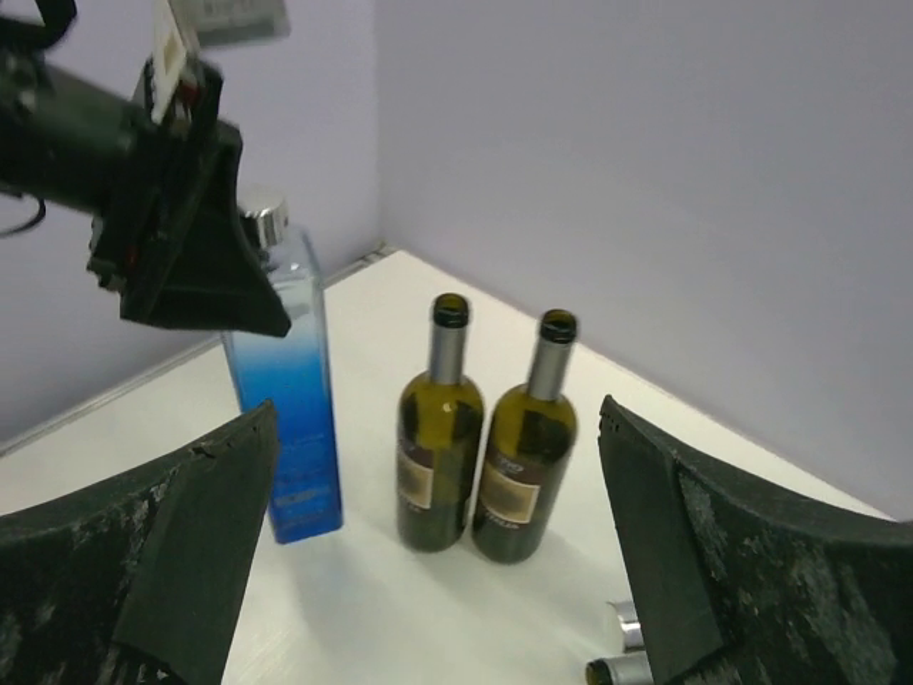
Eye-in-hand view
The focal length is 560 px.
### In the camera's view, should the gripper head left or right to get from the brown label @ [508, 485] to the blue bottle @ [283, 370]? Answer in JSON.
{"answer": "left"}

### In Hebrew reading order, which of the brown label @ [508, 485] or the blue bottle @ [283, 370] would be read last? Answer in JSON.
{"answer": "the blue bottle"}

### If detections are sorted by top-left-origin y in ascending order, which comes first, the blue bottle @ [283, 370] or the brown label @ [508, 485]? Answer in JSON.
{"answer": "the blue bottle"}

